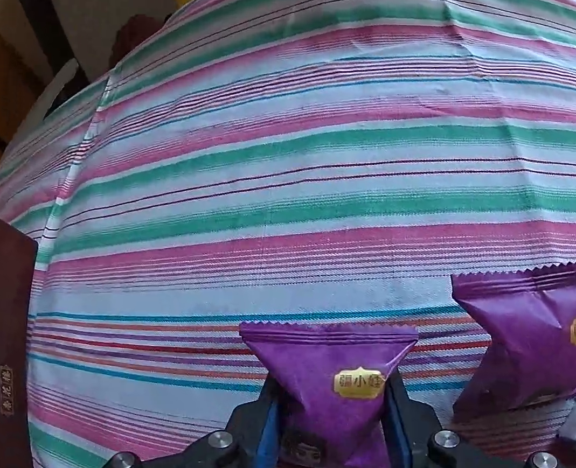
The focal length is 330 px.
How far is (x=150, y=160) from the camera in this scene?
223mm

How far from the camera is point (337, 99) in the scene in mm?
195

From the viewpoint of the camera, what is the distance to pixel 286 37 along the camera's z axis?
24.4 cm

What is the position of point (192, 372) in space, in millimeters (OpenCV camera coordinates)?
(-45, 60, 136)

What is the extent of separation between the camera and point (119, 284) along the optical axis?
0.575ft

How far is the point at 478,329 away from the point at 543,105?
15.5 cm

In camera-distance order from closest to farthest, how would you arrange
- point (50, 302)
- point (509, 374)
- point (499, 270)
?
point (509, 374) < point (499, 270) < point (50, 302)

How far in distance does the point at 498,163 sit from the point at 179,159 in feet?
0.624

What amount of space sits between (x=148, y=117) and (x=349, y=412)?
0.269 metres

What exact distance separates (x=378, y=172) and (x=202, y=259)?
3.85 inches

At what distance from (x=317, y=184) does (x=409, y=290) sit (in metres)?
0.070

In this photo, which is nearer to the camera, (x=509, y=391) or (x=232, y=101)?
(x=509, y=391)

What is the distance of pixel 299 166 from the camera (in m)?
0.175

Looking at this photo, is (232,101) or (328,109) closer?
(328,109)

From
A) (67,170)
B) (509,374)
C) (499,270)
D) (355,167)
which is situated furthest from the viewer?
(67,170)

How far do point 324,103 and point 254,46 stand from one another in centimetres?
11.3

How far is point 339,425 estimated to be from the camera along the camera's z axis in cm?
8.3

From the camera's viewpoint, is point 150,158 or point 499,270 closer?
point 499,270

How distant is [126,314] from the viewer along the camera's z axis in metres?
0.164

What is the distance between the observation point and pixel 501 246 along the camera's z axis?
0.404 ft

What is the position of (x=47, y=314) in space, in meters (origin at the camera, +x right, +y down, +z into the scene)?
(-0.175, 0.047, 0.187)

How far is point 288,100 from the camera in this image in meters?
0.208

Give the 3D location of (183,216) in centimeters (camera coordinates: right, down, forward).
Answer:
(-6.0, -1.1, 18.4)
